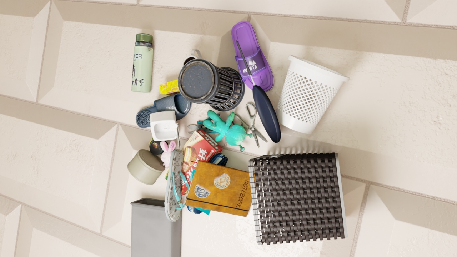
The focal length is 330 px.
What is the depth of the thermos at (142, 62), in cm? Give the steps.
Edge pixels: (144, 33), (140, 92)
Physical span across the view ≈ 23.5 cm
Apparent span = sqrt((144 - 140)^2 + (92 - 33)^2) = 59 px
Depth = focal length * physical span / apparent span = 330 * 23.5 / 59 = 131.4 cm
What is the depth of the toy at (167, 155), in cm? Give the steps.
Edge pixels: (165, 141), (165, 168)
Physical span across the view ≈ 10.2 cm
Apparent span = 168 - 141 = 27 px
Depth = focal length * physical span / apparent span = 330 * 10.2 / 27 = 124.7 cm
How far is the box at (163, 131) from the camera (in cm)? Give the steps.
Edge pixels: (150, 113), (179, 148)
Physical span across the view ≈ 16.7 cm
Apparent span = sqrt((179 - 150)^2 + (148 - 113)^2) = 45 px
Depth = focal length * physical span / apparent span = 330 * 16.7 / 45 = 122.5 cm
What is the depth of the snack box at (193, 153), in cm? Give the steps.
Edge pixels: (221, 147), (181, 194)
Physical span across the view ≈ 23.2 cm
Apparent span = sqrt((221 - 181)^2 + (194 - 147)^2) = 62 px
Depth = focal length * physical span / apparent span = 330 * 23.2 / 62 = 123.5 cm
